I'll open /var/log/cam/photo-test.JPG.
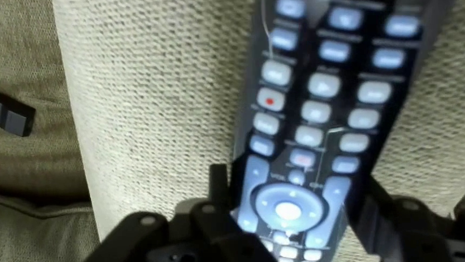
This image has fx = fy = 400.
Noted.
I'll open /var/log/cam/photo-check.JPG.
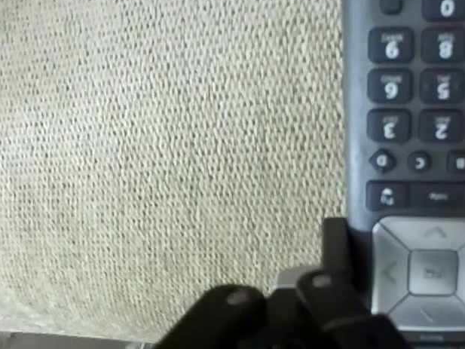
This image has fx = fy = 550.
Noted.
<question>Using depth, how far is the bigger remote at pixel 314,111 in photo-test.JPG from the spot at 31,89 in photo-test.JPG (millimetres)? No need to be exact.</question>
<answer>459</answer>
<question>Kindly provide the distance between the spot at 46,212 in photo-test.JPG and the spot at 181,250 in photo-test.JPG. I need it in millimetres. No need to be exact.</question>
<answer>503</answer>
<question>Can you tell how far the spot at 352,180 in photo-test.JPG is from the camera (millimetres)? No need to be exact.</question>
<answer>137</answer>
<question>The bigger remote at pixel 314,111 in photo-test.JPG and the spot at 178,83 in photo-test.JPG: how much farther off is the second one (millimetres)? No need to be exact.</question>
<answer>41</answer>
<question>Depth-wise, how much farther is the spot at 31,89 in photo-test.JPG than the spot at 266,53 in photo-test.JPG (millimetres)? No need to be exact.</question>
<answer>369</answer>
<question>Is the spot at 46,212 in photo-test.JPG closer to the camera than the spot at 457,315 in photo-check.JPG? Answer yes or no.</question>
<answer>No</answer>
